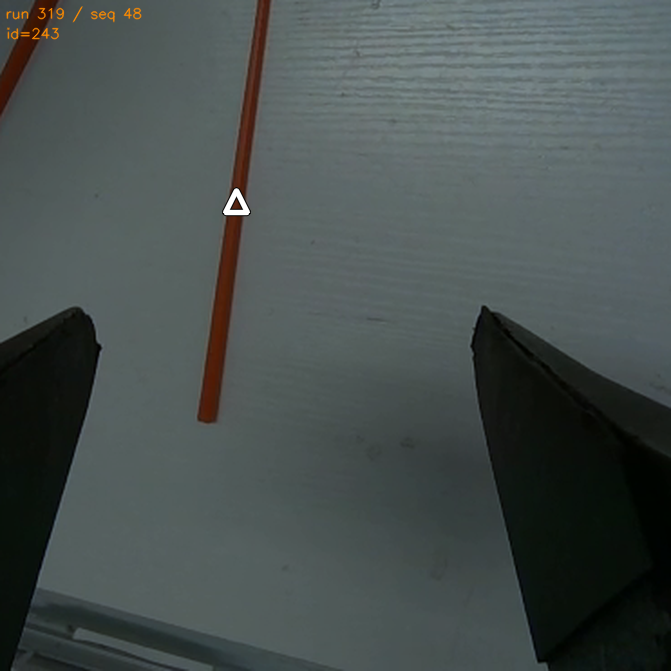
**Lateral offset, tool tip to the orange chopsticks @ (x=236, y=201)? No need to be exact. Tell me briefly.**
Looks like 28 mm to the left.

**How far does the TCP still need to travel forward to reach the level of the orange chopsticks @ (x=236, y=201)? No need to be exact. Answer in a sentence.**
It's 125 mm.

